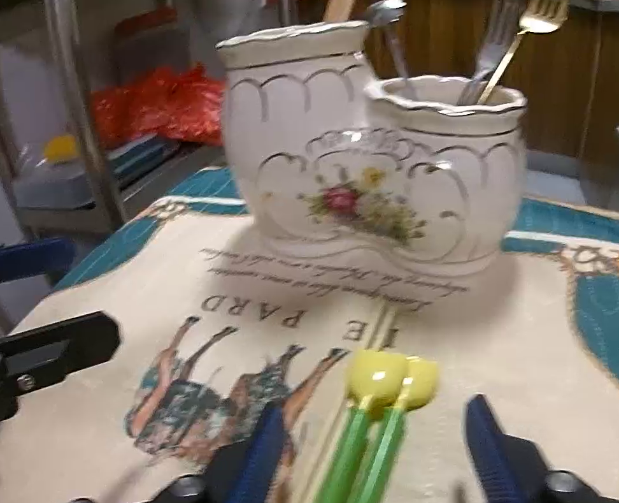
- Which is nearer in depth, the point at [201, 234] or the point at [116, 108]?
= point at [201, 234]
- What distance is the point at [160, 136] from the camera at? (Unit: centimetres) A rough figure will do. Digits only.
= 57
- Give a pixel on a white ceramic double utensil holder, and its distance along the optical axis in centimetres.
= [369, 171], 19 centimeters
